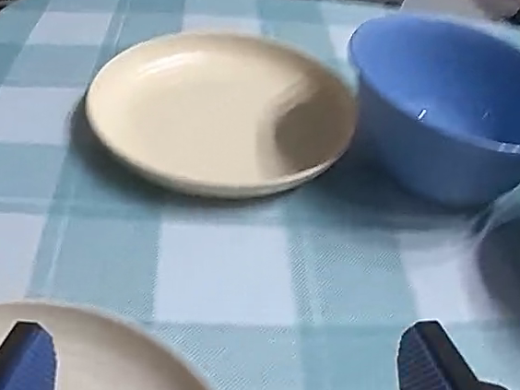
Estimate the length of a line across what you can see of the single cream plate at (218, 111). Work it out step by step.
Physical size: about 19.0 cm
Edges: (85, 94), (352, 135)
Size in the image = sqrt((352 - 85)^2 + (135 - 94)^2) = 270 px
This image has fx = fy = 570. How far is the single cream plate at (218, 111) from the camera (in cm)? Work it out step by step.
Depth = focal length * physical size / size in the image = 570 * 19.0 / 270 = 40.1 cm
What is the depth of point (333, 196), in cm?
37.0
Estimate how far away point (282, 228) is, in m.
0.345
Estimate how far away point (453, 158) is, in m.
0.307
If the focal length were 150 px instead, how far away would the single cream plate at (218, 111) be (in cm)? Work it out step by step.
Depth = focal length * physical size / size in the image = 150 * 19.0 / 270 = 10.6 cm
